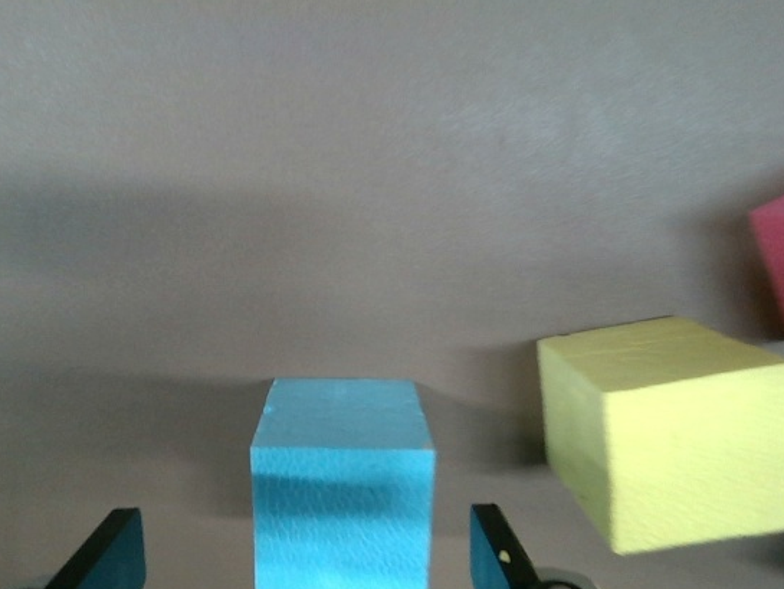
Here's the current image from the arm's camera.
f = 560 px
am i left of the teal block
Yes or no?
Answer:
yes
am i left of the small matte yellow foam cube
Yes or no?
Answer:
yes
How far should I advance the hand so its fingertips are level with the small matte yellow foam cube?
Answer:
approx. 0.014 m
